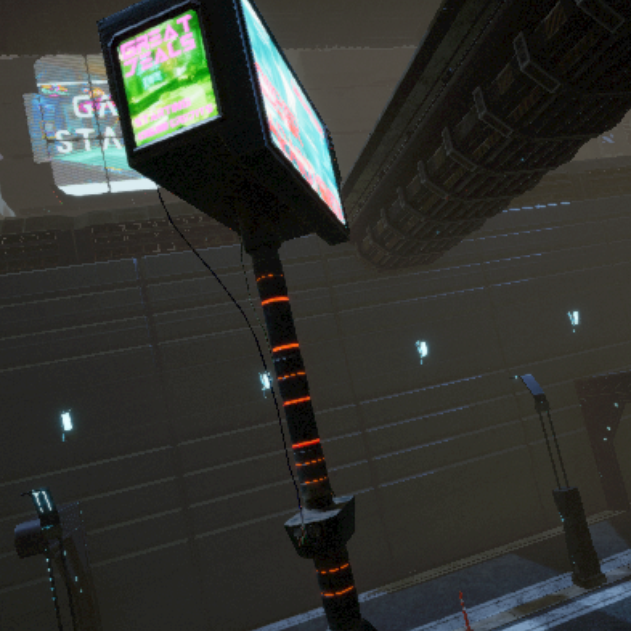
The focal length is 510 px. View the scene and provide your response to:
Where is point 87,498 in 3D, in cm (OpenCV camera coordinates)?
(-657, 535, 1475)

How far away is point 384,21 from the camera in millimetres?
25503

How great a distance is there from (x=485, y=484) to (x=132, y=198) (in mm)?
22312

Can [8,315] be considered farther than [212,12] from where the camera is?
Yes

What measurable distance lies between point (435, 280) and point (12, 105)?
78.1 ft

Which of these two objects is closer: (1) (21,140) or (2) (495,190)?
(2) (495,190)

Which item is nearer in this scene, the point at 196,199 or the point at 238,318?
the point at 196,199

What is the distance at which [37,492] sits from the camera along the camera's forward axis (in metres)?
9.69

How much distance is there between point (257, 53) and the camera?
425 cm

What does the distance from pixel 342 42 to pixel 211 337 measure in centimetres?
1770

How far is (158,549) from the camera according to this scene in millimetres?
14751

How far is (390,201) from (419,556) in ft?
37.7

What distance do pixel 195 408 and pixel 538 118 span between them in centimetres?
1215

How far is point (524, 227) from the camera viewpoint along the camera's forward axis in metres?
20.1

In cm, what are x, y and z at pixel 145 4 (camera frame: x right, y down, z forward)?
(-129, -236, 420)

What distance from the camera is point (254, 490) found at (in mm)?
15715

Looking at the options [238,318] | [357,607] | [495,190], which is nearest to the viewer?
[357,607]

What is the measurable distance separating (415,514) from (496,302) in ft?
27.2

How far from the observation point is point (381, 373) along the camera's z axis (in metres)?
17.7

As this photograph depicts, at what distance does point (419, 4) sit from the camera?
2487 centimetres

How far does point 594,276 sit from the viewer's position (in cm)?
2025

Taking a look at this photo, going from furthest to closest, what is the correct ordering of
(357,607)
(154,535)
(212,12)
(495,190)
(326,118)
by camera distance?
(326,118) > (154,535) > (495,190) > (357,607) > (212,12)

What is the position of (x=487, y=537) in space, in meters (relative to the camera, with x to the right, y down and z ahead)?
(6.01, 7.77, 17.10)
